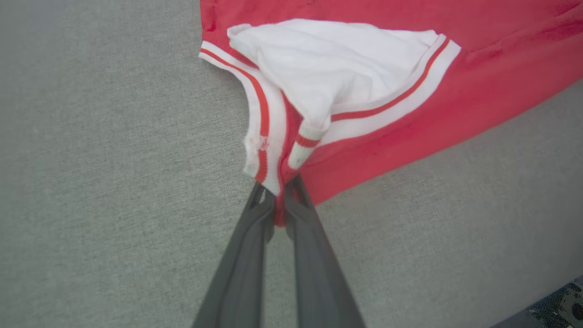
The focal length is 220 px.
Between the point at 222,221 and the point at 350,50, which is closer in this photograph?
the point at 222,221

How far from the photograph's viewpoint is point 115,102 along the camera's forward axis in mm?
174

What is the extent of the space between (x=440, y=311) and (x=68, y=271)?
25.0 cm

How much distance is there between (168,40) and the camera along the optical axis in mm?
193

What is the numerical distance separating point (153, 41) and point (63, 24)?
0.369 ft

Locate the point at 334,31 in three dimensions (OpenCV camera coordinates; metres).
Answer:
(0.035, -0.101, 0.180)

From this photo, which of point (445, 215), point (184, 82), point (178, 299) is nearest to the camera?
point (178, 299)

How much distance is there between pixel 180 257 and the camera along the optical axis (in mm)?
144

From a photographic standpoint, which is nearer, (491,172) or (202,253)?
(202,253)

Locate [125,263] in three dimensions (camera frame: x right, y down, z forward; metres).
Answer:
(-0.109, 0.070, 0.142)

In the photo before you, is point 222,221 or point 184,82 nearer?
point 222,221

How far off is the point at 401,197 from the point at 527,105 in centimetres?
14.2

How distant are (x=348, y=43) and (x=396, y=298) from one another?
7.40 inches

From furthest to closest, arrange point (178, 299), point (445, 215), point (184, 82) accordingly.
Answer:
point (184, 82) → point (445, 215) → point (178, 299)

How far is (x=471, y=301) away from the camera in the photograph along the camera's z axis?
0.147 m

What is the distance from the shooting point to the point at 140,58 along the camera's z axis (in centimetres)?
18.7

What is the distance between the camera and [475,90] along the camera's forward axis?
18.0 centimetres

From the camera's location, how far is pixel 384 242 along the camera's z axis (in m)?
0.152

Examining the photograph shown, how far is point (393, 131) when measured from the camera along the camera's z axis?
0.163 m

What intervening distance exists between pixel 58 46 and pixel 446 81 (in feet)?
1.141

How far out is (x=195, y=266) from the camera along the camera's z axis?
14.3 centimetres

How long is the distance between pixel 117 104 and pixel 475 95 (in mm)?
288

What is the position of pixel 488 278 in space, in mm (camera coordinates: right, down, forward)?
(139, 86, 151)
